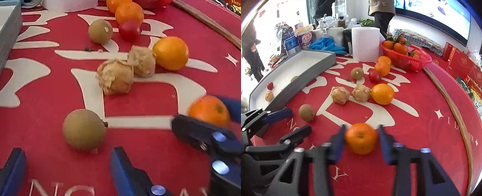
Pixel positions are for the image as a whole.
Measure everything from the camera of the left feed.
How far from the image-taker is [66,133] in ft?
0.384

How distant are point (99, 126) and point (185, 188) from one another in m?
0.076

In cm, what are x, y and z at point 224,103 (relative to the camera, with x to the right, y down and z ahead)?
(8.5, 0.4, 14.7)

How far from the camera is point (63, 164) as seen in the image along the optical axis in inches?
4.66

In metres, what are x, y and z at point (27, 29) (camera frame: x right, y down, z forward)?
(-0.107, -0.083, 0.209)

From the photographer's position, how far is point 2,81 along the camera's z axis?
151mm

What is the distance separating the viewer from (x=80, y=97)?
15.7 centimetres

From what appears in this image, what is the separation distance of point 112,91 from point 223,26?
1.016 feet

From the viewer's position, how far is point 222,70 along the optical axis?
0.228 meters

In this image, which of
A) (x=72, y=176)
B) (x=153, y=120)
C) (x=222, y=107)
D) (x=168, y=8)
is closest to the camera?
(x=72, y=176)

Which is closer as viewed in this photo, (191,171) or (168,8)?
(191,171)

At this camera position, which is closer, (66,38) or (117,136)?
(117,136)

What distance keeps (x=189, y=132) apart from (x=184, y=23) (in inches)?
8.82

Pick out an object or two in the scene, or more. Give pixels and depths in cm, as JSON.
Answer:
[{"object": "brown kiwi", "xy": [84, 129], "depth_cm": 11.4}]

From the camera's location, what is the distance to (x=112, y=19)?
25.2 cm

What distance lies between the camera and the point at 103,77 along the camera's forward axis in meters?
0.153

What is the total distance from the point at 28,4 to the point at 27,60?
132 mm

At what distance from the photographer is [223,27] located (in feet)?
1.090
